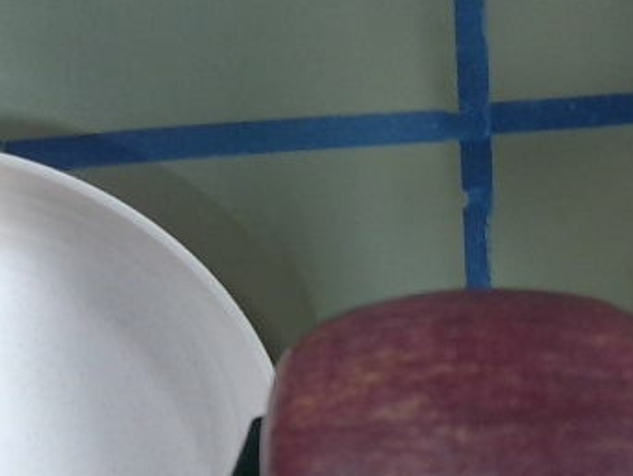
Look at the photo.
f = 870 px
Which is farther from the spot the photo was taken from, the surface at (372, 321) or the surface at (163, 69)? The surface at (163, 69) is further away.
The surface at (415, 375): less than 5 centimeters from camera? Nope.
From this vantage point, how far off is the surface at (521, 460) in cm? The camera is 11.0 centimeters from the surface at (521, 460).
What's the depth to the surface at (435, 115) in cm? It's 26.4 centimeters away.
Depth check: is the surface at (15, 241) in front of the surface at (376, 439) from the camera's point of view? Nope.
